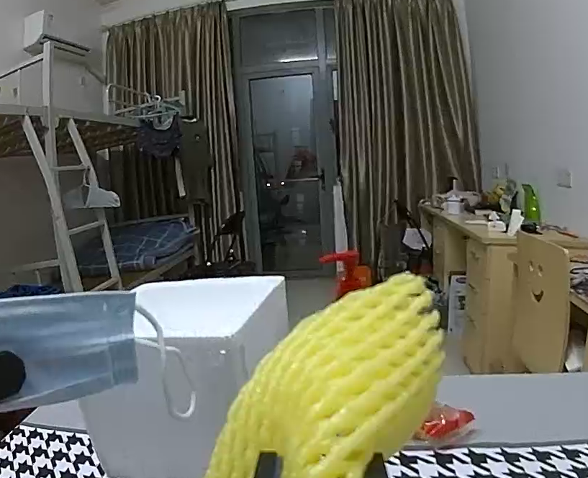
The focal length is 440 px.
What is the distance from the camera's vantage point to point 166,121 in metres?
3.017

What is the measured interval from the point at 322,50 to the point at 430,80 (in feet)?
3.293

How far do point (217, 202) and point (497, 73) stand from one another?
259.7cm

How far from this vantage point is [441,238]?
2764 millimetres

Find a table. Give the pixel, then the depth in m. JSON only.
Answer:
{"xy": [571, 409], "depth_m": 0.432}

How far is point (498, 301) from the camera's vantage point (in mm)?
1740

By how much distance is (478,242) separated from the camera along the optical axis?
1.883 metres

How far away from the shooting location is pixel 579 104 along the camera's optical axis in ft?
5.853

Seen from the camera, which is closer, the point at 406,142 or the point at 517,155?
the point at 517,155

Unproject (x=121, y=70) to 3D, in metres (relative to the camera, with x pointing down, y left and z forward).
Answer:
(-1.759, 1.680, 3.940)

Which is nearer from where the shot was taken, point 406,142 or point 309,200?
point 406,142

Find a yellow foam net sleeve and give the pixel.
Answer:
[341, 394]

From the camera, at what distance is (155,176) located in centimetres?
402.5

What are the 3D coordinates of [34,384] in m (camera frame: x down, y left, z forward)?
(0.056, 0.114, 0.161)

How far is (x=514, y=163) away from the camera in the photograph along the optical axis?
9.045 feet

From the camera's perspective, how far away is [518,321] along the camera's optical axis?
50.27 inches

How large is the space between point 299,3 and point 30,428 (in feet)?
13.539

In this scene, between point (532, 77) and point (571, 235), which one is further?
point (532, 77)

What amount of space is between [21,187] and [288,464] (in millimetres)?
3451
